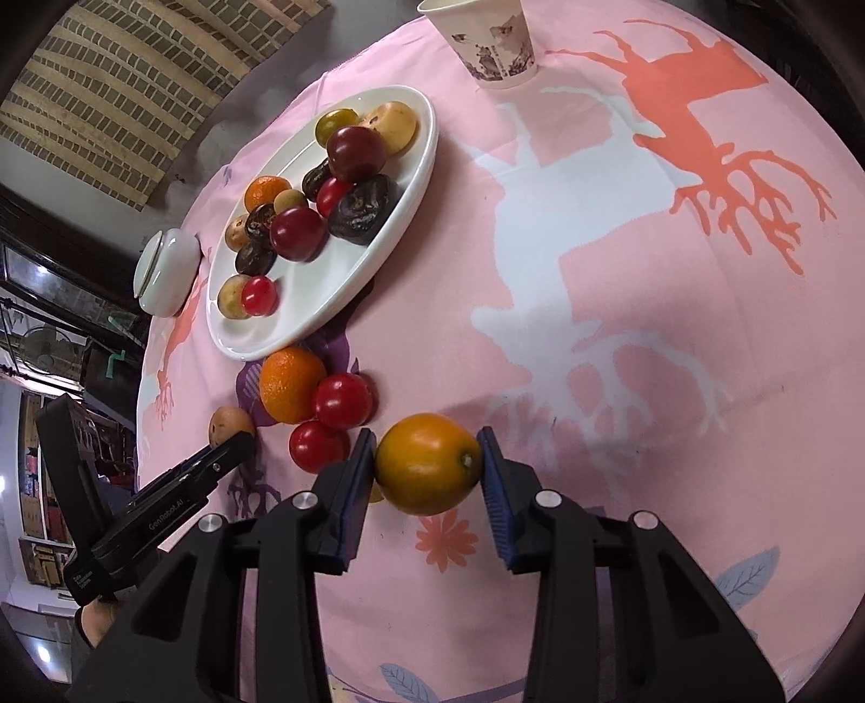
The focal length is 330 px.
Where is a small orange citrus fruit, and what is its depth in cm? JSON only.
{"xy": [429, 462], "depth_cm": 10.2}
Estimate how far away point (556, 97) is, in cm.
15.7
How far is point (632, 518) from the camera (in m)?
0.063
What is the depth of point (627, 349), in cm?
11.7
